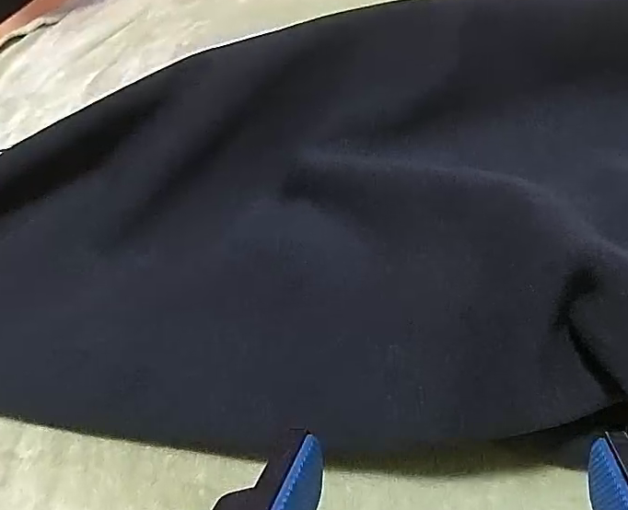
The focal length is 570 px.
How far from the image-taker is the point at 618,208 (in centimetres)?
18.9

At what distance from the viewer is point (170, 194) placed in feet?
0.899

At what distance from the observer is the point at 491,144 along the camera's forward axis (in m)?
0.233

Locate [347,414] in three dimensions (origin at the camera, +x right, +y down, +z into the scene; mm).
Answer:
(11, 55, 192)

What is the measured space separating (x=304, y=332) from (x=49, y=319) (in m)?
0.146

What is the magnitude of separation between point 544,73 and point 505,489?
178mm

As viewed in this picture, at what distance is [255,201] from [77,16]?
0.740 metres

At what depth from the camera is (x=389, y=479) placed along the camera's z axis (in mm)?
186

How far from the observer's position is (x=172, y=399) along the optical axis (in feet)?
0.738

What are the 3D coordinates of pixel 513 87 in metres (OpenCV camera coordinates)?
(0.086, -0.076, 0.236)

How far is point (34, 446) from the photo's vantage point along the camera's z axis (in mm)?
242

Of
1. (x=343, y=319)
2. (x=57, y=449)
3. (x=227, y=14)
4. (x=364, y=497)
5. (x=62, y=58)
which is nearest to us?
(x=364, y=497)

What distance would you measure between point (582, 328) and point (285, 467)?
0.099 m

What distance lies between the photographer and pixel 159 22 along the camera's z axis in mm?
614

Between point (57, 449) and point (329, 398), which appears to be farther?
point (57, 449)

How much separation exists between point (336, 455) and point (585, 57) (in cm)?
20.1

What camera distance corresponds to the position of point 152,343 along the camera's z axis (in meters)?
0.242

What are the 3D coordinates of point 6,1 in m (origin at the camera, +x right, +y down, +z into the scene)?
(-0.541, -0.422, 0.794)

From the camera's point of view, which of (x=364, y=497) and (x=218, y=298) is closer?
(x=364, y=497)

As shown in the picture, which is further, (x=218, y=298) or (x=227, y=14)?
(x=227, y=14)

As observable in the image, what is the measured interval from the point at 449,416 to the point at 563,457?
0.042 m

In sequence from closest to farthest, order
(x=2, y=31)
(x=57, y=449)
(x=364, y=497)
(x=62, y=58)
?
(x=364, y=497) → (x=57, y=449) → (x=62, y=58) → (x=2, y=31)

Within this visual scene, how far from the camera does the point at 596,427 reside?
16.6 centimetres
